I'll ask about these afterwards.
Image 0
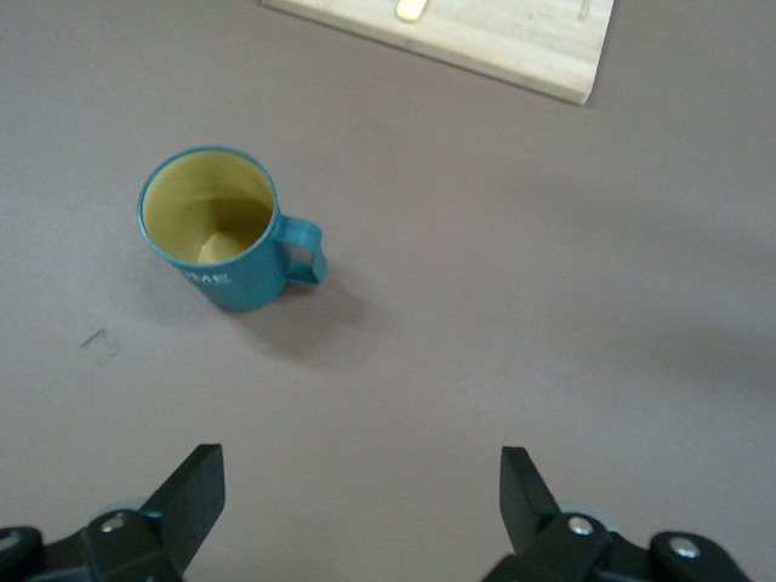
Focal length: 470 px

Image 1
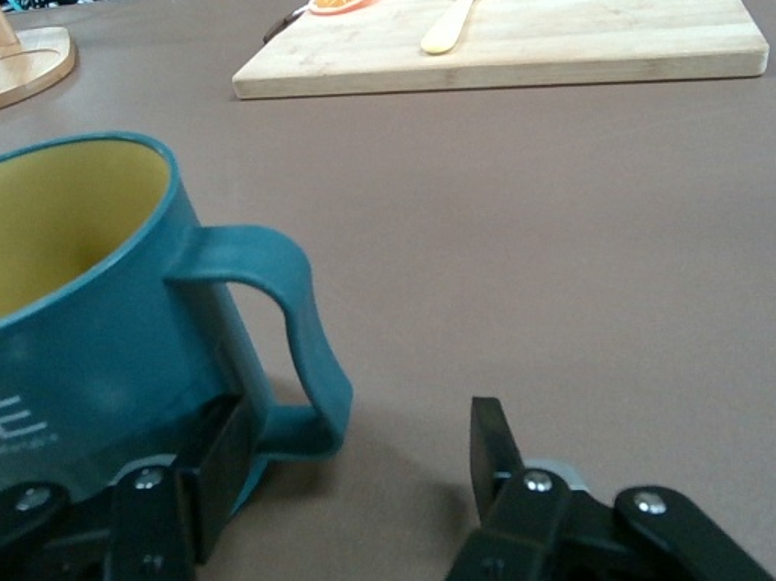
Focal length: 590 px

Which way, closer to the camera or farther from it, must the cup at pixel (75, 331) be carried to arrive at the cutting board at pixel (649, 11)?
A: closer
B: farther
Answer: B
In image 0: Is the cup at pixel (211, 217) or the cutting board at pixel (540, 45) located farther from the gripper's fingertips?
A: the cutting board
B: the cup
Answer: A
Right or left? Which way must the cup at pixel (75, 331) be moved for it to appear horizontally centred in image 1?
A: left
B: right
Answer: B
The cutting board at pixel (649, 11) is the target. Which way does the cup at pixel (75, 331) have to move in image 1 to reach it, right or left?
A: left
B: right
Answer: B
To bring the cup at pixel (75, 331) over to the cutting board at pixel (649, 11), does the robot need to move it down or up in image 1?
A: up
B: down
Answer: A
